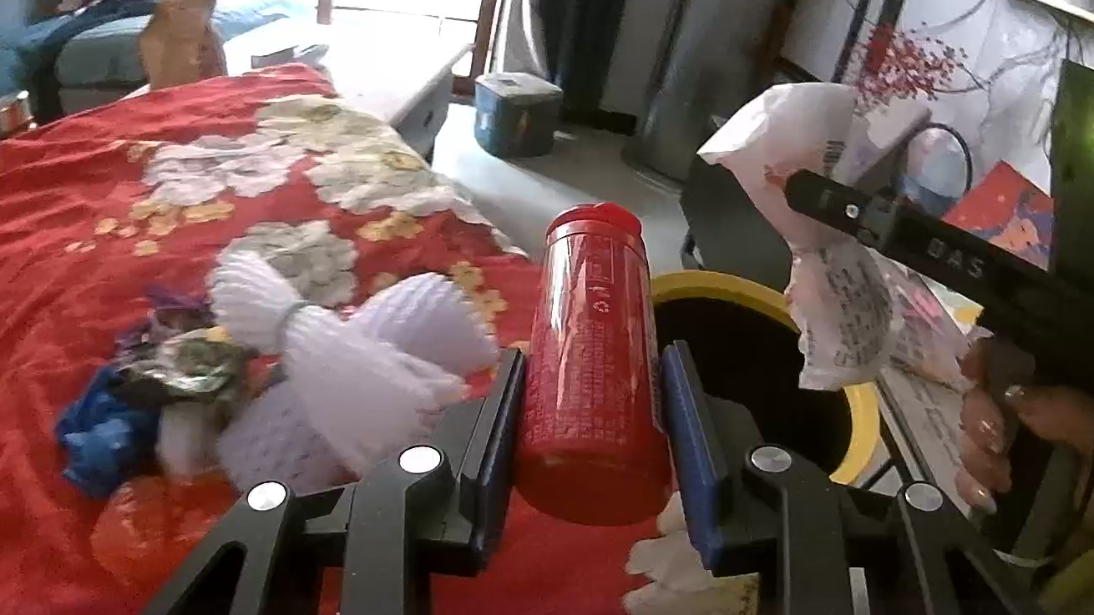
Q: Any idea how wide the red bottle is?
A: about 29 mm
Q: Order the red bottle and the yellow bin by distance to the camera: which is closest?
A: the red bottle
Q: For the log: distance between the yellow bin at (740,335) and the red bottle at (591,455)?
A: about 480 mm
